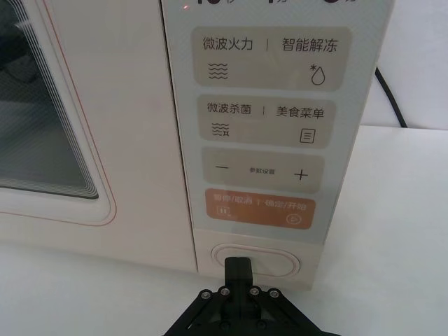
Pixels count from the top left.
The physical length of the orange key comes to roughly 5.9 centimeters.
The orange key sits 15.2 centimeters from the camera.
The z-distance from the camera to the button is 17.7 centimeters.
